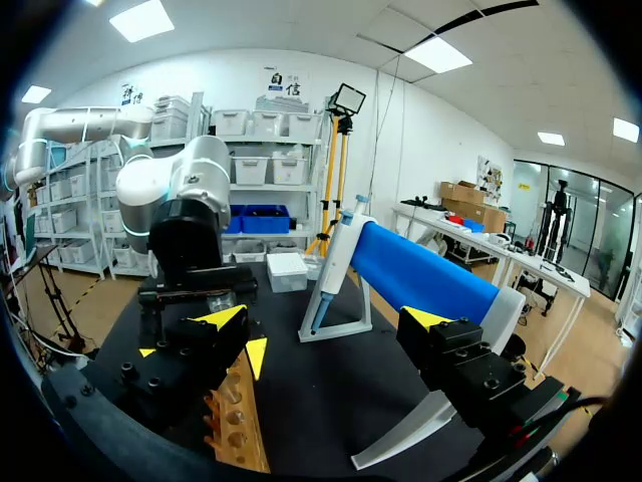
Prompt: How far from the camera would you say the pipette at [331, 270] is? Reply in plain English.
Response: The picture puts the pipette at [331, 270] at a depth of 29 cm.

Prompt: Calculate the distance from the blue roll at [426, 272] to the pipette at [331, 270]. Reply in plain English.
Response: Going straight from the blue roll at [426, 272] to the pipette at [331, 270] covers 14 cm.

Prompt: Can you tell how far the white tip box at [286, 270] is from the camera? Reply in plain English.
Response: From where the picture was taken, the white tip box at [286, 270] is about 57 cm away.

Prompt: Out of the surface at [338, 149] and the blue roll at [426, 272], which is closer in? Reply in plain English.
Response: Comparing the surface at [338, 149] and the blue roll at [426, 272], the smaller distance from the camera belongs to the blue roll at [426, 272].

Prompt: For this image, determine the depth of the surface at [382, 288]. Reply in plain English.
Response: Looking through the camera, the surface at [382, 288] is about 23 cm away.

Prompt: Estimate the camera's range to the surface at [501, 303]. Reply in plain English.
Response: The camera sees the surface at [501, 303] at a depth of 10 cm.

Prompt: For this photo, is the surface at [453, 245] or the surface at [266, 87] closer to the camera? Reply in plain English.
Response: Of the surface at [266, 87] and the surface at [453, 245], the one nearer the lens is the surface at [266, 87].

